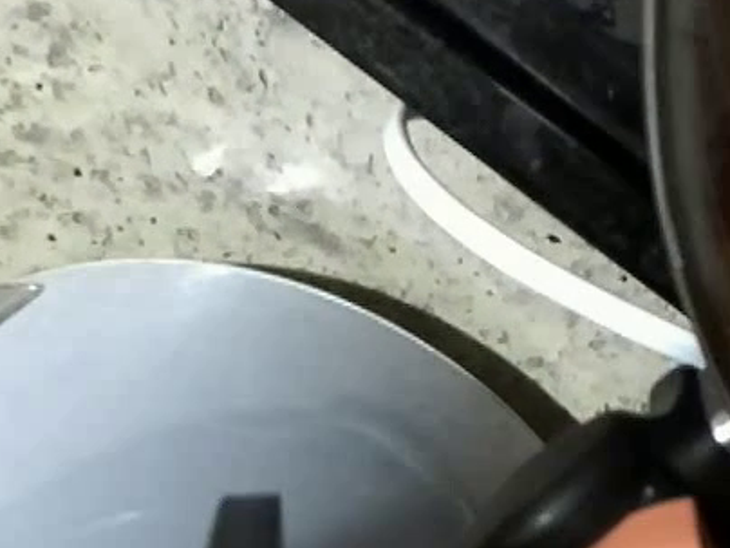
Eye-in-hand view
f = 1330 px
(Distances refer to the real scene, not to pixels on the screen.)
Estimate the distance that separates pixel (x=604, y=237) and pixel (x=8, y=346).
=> About 13.9 cm
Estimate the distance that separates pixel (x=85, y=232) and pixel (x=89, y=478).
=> About 15.8 cm
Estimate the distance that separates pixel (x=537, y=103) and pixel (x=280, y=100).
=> About 8.7 cm
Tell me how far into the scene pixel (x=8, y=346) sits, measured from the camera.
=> About 30.0 cm
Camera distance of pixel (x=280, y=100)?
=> About 36.7 cm
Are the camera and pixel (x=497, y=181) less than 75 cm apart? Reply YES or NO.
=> YES
